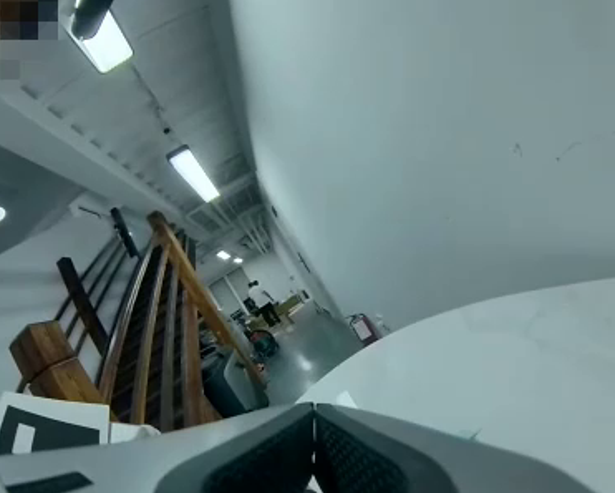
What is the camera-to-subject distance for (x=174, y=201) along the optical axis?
3078 mm

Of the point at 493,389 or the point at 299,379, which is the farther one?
the point at 299,379

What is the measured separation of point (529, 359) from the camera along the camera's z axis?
0.683 ft

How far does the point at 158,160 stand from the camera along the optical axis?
223.5 centimetres

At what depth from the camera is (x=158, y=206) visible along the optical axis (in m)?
2.601

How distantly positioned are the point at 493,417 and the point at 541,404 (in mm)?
50

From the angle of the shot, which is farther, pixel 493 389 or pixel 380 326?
pixel 380 326

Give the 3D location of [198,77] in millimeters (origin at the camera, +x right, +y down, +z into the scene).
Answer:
(-812, -1274, 1662)

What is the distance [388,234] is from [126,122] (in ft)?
6.607

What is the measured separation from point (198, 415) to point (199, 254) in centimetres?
313.0

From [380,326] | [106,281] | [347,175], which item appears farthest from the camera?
[106,281]

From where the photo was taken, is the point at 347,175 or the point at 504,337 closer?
the point at 504,337

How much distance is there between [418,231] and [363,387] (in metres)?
0.499

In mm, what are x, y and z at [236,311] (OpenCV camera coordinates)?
(-1255, 1105, 4192)

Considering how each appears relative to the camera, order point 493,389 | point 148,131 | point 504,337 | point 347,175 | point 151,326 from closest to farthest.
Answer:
point 493,389
point 504,337
point 347,175
point 151,326
point 148,131

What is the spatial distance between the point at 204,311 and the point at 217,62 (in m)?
2.248

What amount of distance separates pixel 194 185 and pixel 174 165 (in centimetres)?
50.6

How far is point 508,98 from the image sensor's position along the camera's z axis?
0.293 metres

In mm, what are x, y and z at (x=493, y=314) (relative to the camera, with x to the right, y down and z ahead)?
(301, 102, 335)

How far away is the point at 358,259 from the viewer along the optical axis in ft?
4.404

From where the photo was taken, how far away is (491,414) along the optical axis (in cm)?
18.0

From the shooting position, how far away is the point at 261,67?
3.552ft

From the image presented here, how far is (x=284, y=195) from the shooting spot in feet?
7.332
